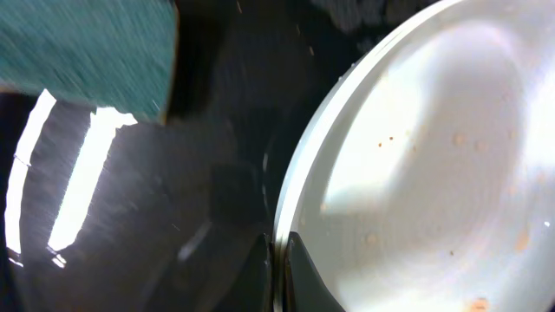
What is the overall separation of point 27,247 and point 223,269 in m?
0.11

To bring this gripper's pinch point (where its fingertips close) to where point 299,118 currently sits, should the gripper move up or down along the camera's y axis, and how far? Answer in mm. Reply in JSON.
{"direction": "up", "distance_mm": 56}

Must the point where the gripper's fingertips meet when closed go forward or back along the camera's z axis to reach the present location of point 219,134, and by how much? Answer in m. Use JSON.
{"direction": "forward", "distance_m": 0.065}

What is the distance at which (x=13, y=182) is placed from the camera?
15.5 cm

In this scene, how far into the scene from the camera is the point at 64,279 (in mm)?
164

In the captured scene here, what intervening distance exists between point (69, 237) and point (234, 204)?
3.82 inches

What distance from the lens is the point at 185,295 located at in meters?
0.17

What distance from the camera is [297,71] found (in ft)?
0.52

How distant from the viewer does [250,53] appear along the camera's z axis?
15.5 centimetres

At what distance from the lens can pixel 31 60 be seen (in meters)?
0.15

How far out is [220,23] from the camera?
152 mm

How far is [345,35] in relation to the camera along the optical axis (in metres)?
0.16

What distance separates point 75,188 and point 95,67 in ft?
0.23

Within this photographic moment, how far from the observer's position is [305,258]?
75 millimetres

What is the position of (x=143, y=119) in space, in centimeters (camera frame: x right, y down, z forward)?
(-7.3, -2.0, 15.6)

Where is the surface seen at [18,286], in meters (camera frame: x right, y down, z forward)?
(-0.149, 0.077, 0.162)

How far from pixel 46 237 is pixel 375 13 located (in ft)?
0.74

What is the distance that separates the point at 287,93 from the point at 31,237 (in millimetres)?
168

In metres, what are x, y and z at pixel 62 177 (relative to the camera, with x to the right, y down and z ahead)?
(-0.120, 0.013, 0.157)

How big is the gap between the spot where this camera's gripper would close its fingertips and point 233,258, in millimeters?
82

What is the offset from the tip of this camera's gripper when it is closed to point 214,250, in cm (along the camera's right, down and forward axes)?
(-3.6, 2.2, 7.3)

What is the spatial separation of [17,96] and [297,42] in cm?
15.4
